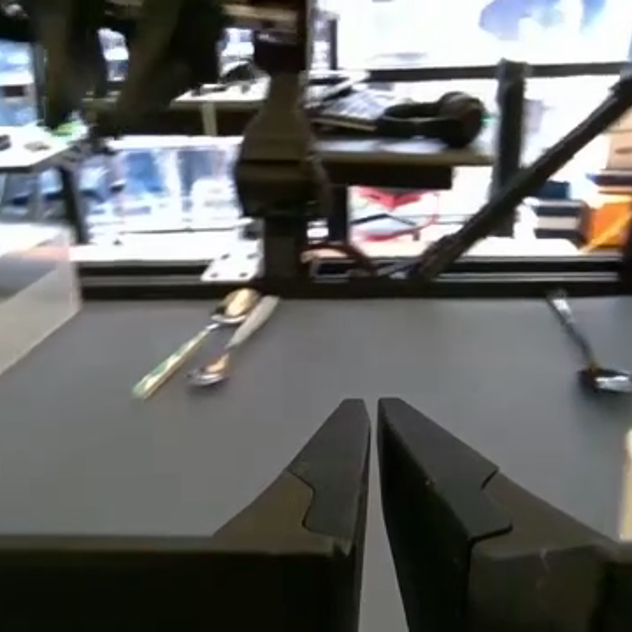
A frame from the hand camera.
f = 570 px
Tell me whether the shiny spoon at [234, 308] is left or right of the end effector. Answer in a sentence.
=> With respect to the fingers, the shiny spoon at [234, 308] is located on the left.
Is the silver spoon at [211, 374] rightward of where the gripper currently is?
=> nope
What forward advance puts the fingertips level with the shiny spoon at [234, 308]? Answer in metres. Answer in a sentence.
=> The approach-axis offset between the TCP and the shiny spoon at [234, 308] is 0.414 m.
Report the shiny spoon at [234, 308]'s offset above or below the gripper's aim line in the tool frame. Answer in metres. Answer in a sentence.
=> The up/down move of the end effector in its own frame that lines it up with the shiny spoon at [234, 308] is 0.116 m down.
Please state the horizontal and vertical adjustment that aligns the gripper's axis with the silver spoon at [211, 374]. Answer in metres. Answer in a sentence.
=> In gripper coordinates, pointing the fingers straight at the silver spoon at [211, 374] calls for a shift of 0.094 m left and 0.137 m down.
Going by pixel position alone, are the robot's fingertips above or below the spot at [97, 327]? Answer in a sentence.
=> The robot's fingertips appear below the spot at [97, 327] in the photo.
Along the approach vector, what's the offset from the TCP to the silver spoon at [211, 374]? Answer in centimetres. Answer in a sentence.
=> Ignoring sideways offset, the silver spoon at [211, 374] is ahead of the fingertips along the gripper's axis by 31.2 cm.
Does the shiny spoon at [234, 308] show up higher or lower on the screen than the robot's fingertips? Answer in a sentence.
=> The shiny spoon at [234, 308] is higher in the photo.
